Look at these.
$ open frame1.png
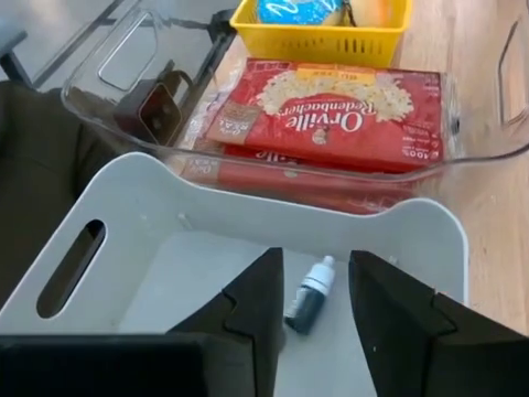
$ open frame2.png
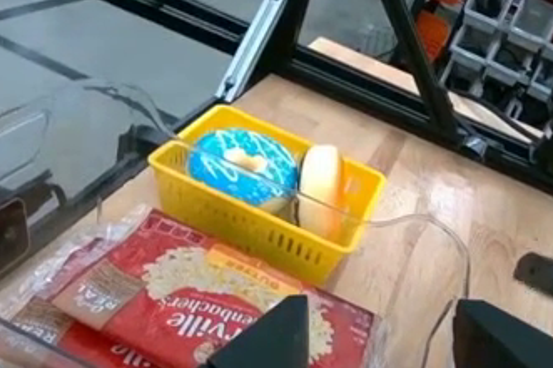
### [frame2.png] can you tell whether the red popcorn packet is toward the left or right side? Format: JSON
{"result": "left"}

